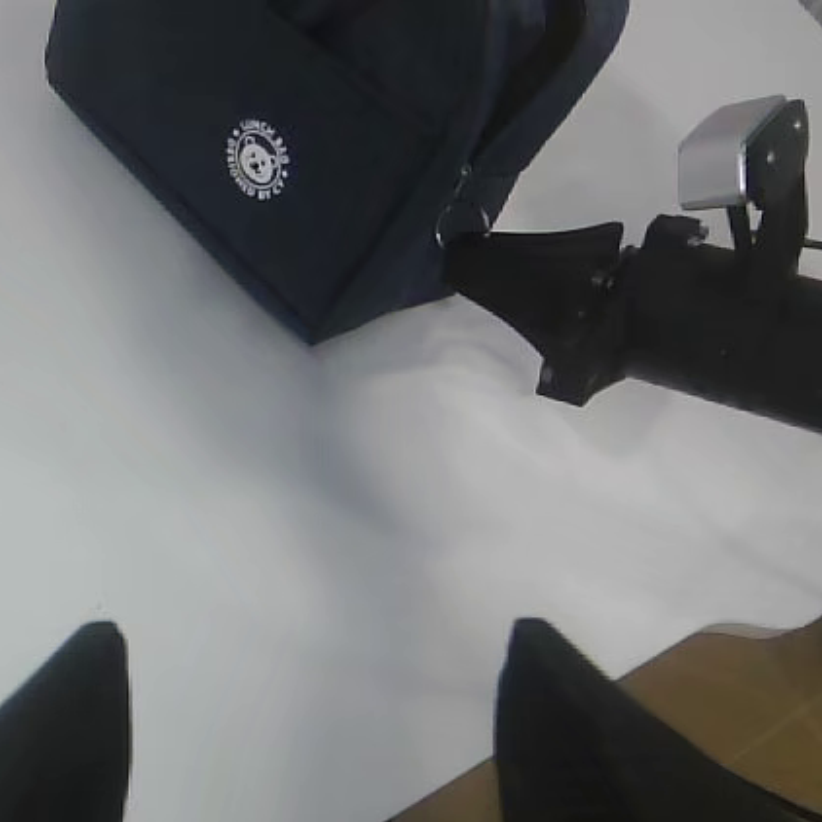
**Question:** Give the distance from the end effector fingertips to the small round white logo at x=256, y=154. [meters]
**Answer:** 0.322

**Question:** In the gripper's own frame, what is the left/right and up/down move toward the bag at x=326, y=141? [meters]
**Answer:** 0.007 right; 0.046 up

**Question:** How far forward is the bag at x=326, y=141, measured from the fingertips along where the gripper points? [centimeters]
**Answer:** 29.0

